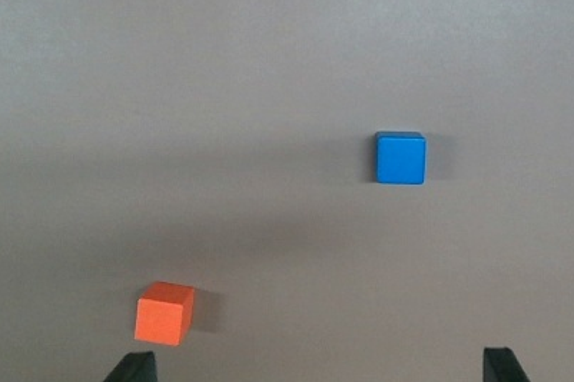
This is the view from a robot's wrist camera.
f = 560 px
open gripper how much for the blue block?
5.0 cm

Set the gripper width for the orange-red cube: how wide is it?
5.7 cm

